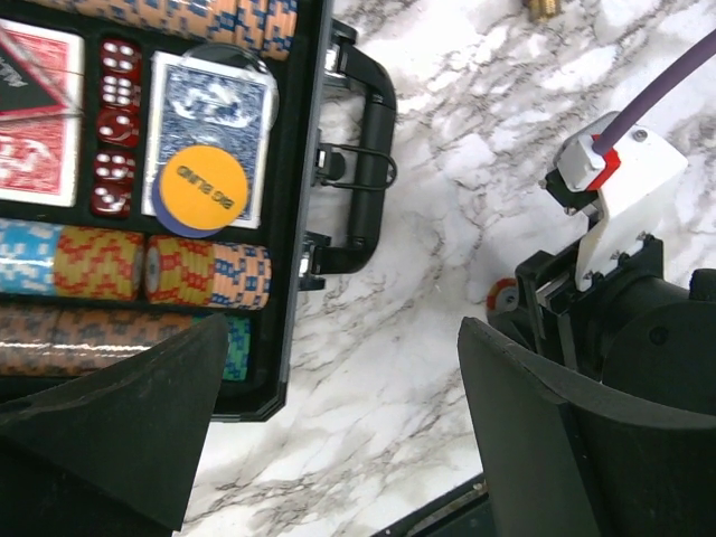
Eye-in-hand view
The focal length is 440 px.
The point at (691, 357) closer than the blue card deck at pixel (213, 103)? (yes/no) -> Yes
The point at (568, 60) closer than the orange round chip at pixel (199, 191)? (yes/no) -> No
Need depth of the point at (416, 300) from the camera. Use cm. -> 33.7 centimeters or so.
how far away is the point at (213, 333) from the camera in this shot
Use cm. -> 13.8 centimeters or so.
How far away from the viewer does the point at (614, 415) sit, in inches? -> Looks like 2.7 inches.
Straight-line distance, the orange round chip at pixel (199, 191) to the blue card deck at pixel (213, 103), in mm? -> Straight line: 51 millimeters.
